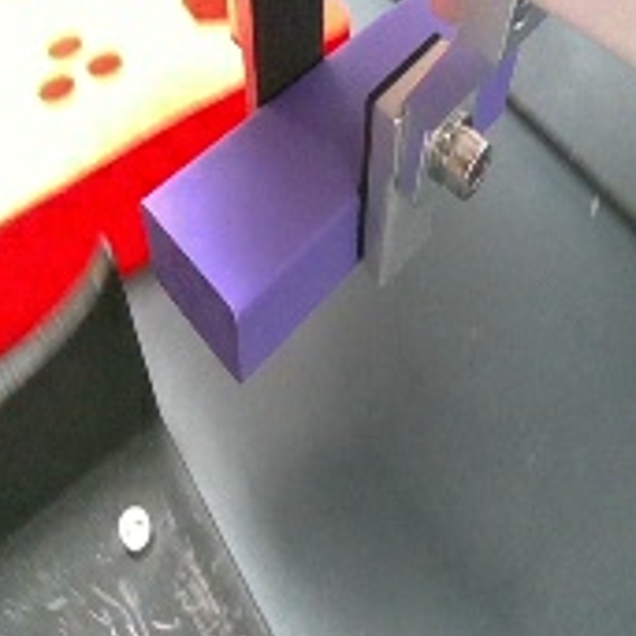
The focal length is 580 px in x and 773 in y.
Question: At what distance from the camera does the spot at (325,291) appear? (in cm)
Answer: From the lens, the spot at (325,291) is about 14.3 centimeters away.

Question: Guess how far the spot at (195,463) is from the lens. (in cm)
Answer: In this image, the depth of the spot at (195,463) is roughly 21.0 centimeters.

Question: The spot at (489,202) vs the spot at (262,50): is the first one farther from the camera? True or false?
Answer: true

